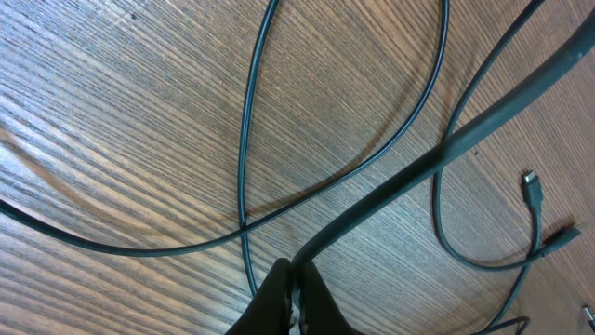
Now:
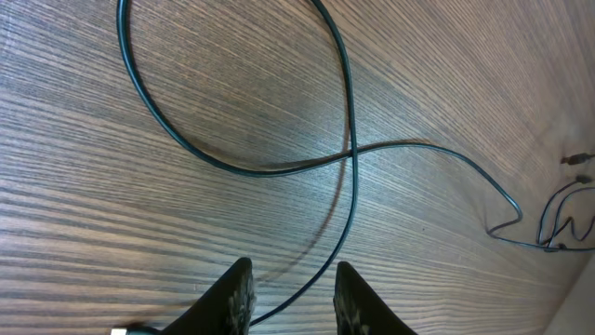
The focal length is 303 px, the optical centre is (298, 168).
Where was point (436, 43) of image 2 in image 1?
[553, 173]
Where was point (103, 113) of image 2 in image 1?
[299, 182]
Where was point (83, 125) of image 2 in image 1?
[284, 187]
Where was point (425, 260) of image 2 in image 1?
out of view
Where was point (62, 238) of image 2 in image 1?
[233, 267]
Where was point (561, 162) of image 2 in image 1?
out of view
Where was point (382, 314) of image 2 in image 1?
on the gripper
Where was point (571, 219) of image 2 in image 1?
out of view
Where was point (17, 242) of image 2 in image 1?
[206, 261]
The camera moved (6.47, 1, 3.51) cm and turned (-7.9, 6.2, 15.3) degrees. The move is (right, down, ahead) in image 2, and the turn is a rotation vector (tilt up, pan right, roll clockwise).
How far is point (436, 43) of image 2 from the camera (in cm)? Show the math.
Match in image 1: (553, 173)
Lens distortion: small
Corrected for the turn = (553, 173) rotated by (7.9, -6.2, -15.3) degrees = (494, 73)
Disparity in x = 494 - 436 = 58 px
Pixels from centre = 494 - 298 = 196 px
Depth = (focal length · move right - pixels from centre · move ahead) / disparity = (303 · 6.47 - 196 · 3.51) / 58 = (1960.41 - 687.96) / 58 = 1272.45 / 58 = 21.9 cm
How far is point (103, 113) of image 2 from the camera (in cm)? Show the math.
Match in image 1: (299, 182)
Lens distortion: small
Corrected for the turn = (299, 182) rotated by (7.9, -6.2, -15.3) degrees = (264, 144)
Disparity in x = 264 - 103 = 161 px
Pixels from centre = 264 - 298 = -34 px
Depth = (focal length · move right - pixels from centre · move ahead) / disparity = (303 · 6.47 - (-34) · 3.51) / 161 = (1960.41 - (-119.34)) / 161 = 2079.75 / 161 = 12.9 cm
